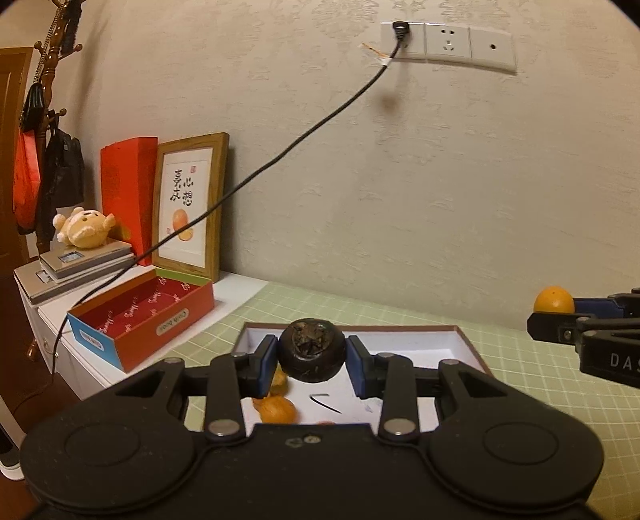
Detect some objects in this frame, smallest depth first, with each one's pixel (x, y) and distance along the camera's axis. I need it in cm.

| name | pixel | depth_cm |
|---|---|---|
| orange fruit | [552, 299] | 14.9 |
| orange fruit | [275, 409] | 28.4 |
| white wall socket | [447, 43] | 38.4 |
| white wall socket | [414, 48] | 41.2 |
| white tray | [426, 346] | 43.1 |
| colorful cardboard box | [124, 325] | 47.0 |
| plush toy | [83, 229] | 64.6 |
| wooden picture frame | [189, 178] | 65.8 |
| red box | [128, 167] | 68.1 |
| orange fruit | [180, 217] | 68.9 |

